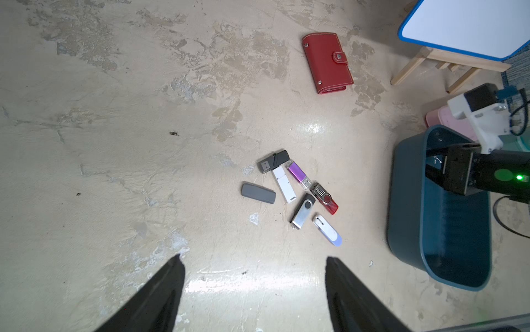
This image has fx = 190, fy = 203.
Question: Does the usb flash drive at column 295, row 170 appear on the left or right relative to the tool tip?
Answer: Right

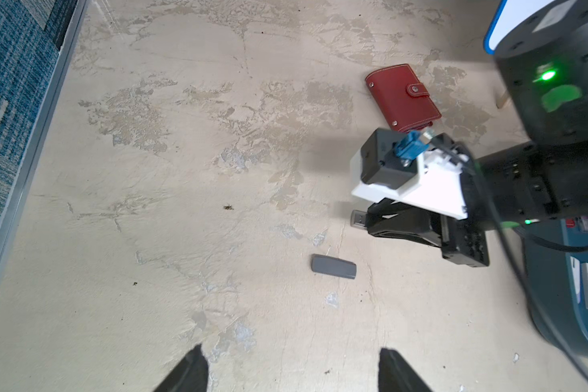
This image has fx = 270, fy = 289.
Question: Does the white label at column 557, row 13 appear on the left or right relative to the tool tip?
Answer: Right

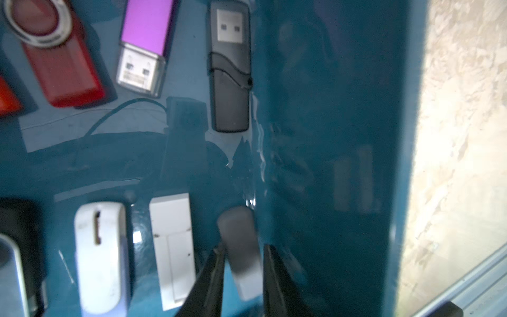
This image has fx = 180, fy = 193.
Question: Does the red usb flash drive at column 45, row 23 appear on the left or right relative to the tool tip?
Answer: Left

